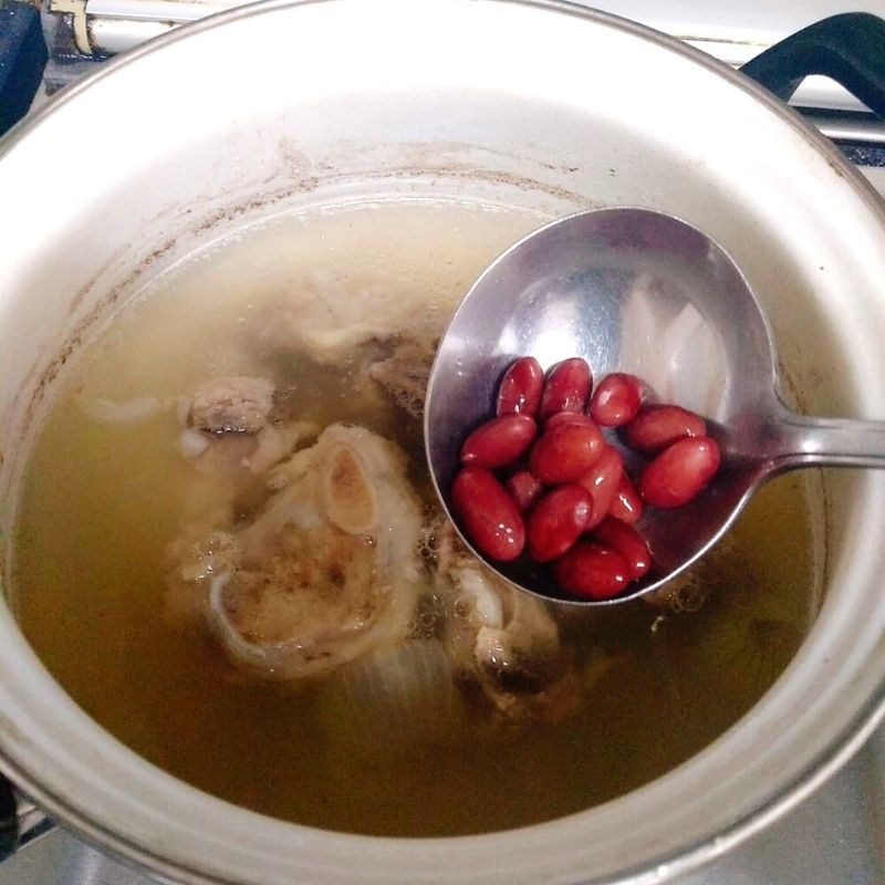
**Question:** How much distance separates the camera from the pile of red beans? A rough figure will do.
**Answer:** Maybe 28 cm.

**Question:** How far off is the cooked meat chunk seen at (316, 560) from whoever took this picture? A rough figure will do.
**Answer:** The depth is 31 cm.

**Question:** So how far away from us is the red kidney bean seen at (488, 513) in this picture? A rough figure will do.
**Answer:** About 29 cm from the camera.

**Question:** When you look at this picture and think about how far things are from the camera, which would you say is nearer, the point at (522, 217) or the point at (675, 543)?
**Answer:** The point at (675, 543) is nearer the lens.

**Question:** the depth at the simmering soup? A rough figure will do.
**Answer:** Around 31 cm.

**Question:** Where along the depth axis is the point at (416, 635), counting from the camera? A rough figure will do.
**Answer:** Estimated at 30 cm.

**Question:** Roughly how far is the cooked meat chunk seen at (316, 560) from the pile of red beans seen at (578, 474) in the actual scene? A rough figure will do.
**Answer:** They're about 7 cm apart.

